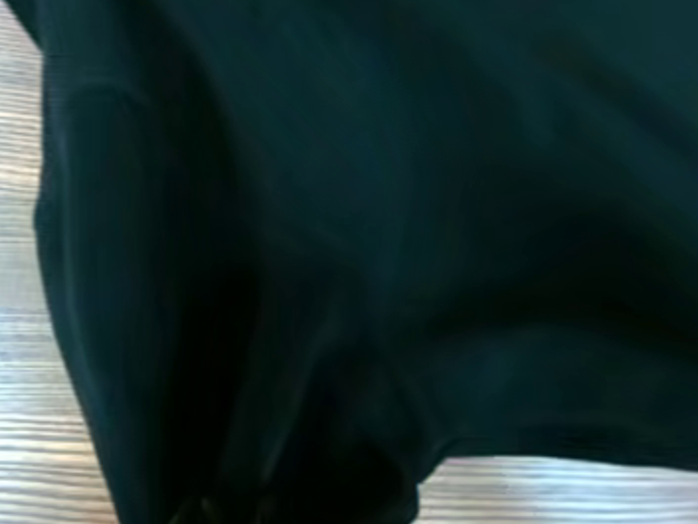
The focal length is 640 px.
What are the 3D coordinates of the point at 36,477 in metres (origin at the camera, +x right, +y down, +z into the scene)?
(-0.171, 0.118, 0.325)

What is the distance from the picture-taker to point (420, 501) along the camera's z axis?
0.409 m

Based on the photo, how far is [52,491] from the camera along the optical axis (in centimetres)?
33.1

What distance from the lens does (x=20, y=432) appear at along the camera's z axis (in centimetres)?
31.4

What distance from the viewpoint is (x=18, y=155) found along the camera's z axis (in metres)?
0.273

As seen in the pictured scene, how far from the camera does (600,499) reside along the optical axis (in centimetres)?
45.4

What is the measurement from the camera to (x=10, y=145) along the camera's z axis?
0.271m

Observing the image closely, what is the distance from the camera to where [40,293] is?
295mm

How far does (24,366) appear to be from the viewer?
30.4 centimetres

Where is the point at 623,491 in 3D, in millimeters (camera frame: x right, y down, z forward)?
(181, 154, 458)

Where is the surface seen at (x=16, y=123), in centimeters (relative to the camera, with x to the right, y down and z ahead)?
(-14.8, -6.3, 26.9)

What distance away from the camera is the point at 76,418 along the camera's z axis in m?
0.321
